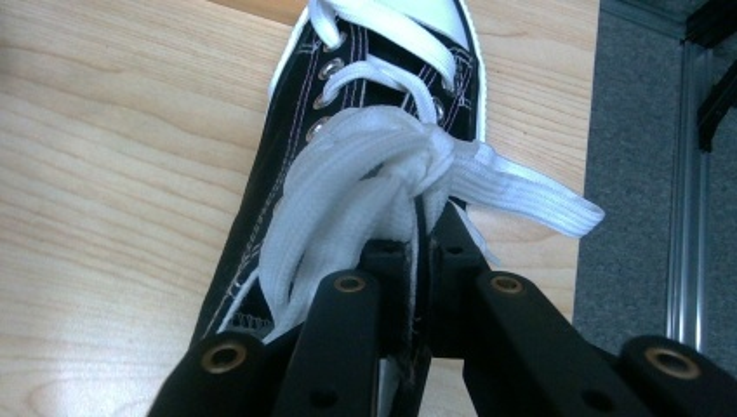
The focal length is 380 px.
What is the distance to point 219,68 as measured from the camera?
0.582ft

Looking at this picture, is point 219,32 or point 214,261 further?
point 219,32

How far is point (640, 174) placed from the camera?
979mm

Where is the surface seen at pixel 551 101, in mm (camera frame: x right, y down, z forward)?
(98, -57, 201)

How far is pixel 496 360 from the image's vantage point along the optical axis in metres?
0.063

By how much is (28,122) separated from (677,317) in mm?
1174

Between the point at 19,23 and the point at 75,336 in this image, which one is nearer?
the point at 75,336

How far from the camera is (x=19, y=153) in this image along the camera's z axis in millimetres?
154

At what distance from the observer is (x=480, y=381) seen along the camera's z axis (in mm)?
72

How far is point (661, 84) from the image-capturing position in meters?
1.072

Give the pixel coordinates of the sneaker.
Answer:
[287,209]

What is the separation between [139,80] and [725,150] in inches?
55.42

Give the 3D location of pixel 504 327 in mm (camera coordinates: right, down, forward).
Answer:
(22, 19, 61)

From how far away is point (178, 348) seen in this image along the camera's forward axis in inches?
5.66

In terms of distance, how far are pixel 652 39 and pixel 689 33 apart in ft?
0.392

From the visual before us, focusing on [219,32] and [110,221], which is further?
[219,32]

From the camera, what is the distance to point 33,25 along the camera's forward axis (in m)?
0.170

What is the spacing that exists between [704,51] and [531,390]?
1.548 m
